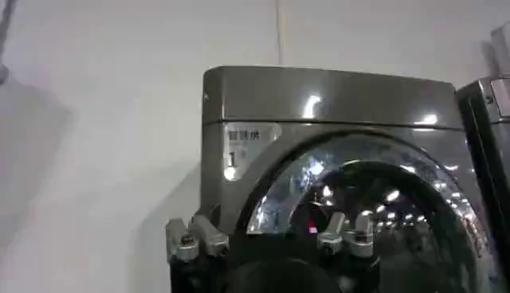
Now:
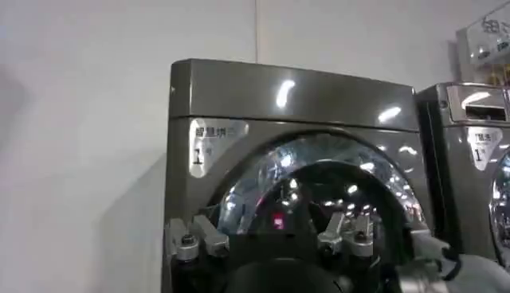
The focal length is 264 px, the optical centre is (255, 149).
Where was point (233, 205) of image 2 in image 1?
[268, 209]
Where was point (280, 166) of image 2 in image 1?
[315, 167]
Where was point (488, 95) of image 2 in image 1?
out of view
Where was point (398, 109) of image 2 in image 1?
[438, 107]
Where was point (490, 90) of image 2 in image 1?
out of view
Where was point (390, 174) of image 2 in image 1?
[435, 175]
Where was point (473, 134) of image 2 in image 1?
out of view
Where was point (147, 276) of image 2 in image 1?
hidden
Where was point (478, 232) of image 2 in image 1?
out of view
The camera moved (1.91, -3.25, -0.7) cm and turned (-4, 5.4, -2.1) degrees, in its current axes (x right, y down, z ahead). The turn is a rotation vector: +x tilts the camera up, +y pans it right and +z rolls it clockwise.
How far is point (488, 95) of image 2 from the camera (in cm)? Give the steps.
Same point in image 1: out of view, so can't triangulate
Depth by eye ≈ 77.1 cm
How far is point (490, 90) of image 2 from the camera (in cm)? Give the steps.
Same point in image 1: out of view, so can't triangulate
Depth by eye ≈ 77.5 cm
